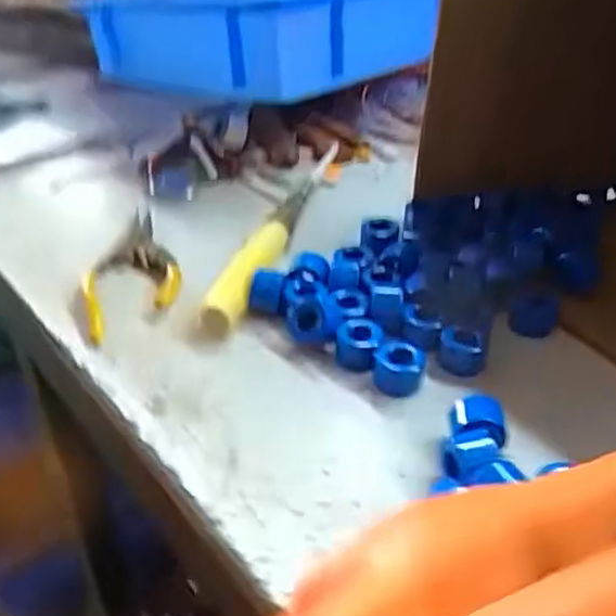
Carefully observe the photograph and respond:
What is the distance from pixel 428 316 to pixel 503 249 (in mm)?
93

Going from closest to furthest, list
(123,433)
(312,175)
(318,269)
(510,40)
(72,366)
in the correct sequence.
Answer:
(123,433)
(72,366)
(318,269)
(510,40)
(312,175)

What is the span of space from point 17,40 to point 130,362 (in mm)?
772

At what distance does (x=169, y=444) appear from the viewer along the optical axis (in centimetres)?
36.7

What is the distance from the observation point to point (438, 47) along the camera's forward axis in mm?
540

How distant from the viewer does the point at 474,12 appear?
51.0cm

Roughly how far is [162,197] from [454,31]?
0.256 meters

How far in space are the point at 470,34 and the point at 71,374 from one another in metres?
0.358

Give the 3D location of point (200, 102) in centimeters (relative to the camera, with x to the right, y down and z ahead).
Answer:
(-11.3, -21.4, 77.0)

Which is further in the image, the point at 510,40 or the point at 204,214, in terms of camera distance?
the point at 204,214

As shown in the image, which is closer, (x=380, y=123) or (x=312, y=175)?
(x=312, y=175)

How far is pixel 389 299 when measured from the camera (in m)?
0.443

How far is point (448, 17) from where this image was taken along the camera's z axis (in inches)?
20.20

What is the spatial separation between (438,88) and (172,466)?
0.361 meters

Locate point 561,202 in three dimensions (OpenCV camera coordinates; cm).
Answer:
(19.2, -8.0, 57.0)

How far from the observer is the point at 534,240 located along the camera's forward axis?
498 millimetres

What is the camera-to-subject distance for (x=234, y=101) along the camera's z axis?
726 millimetres

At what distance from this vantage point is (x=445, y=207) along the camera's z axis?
542 mm

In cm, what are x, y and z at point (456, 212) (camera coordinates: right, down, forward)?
(10.6, -6.9, 53.6)

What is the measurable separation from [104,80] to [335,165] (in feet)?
1.032

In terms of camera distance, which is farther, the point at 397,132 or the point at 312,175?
the point at 397,132

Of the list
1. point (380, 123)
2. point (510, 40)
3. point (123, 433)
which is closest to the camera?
point (123, 433)

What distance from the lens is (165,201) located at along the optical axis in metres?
0.600
